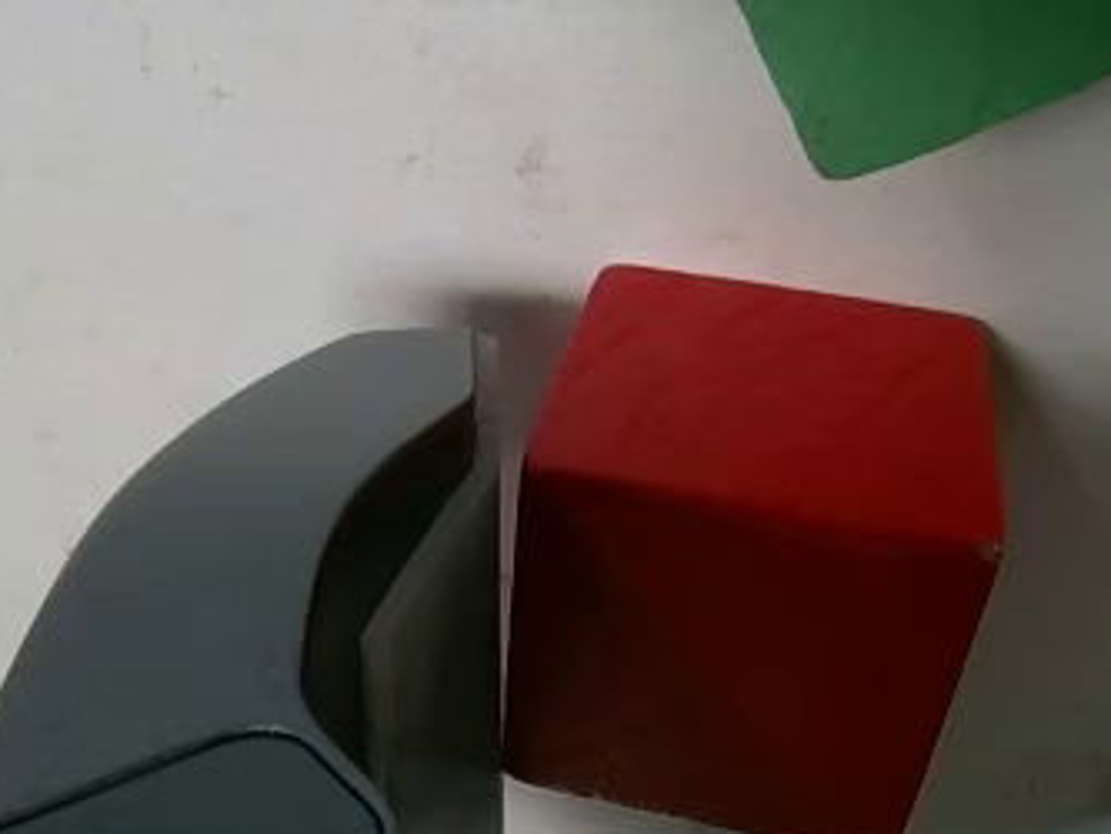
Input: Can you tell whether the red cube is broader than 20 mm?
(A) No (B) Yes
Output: (B) Yes
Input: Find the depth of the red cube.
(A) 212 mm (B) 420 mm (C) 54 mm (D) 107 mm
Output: (D) 107 mm
